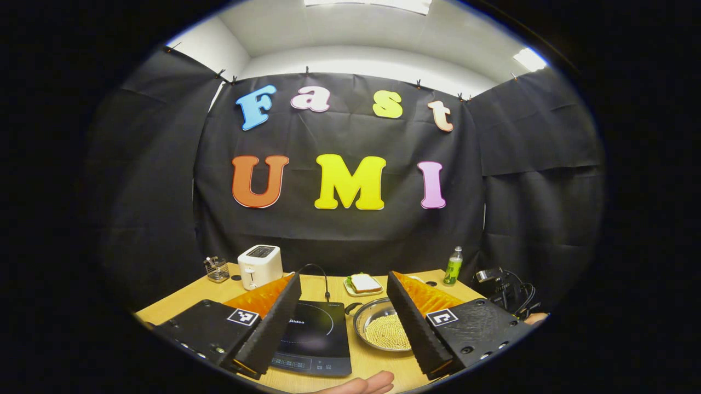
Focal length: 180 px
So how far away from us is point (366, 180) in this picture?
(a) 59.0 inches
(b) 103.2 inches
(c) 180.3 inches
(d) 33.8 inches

d

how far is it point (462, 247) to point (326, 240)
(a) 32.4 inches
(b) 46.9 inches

a

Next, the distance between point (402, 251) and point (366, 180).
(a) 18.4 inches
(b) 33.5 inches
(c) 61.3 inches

a

